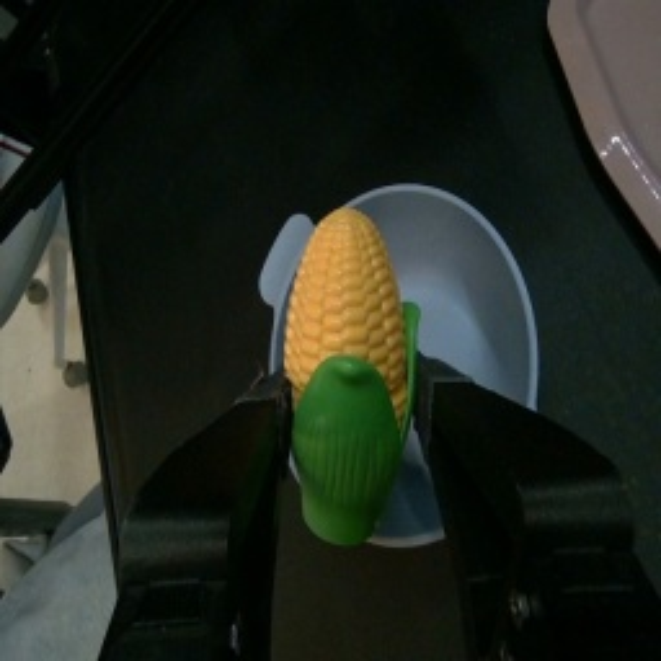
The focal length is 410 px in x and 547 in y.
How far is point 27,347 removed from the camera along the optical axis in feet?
4.746

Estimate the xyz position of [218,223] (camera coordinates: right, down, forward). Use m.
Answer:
(-0.085, -0.058, 0.299)

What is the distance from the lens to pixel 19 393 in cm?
141.0

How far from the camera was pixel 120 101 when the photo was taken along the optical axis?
38.0cm

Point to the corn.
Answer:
(344, 336)

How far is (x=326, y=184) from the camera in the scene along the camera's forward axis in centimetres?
26.6

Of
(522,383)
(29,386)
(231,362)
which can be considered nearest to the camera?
(522,383)

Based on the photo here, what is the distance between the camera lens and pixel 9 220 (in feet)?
1.326

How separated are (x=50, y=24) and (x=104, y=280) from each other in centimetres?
27.6

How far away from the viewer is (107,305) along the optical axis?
1.104ft

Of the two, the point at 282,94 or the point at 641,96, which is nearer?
the point at 641,96

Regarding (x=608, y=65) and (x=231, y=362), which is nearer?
(x=608, y=65)

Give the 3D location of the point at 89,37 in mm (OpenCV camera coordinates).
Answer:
(-251, -225, 413)

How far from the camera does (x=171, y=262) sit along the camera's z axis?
1.026 feet

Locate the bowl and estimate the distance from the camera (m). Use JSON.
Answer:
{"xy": [481, 300], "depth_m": 0.189}

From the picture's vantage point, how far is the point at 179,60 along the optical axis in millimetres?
355

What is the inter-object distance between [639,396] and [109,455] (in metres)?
0.337

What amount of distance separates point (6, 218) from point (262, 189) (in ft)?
0.985

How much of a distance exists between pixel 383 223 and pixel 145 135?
264 mm
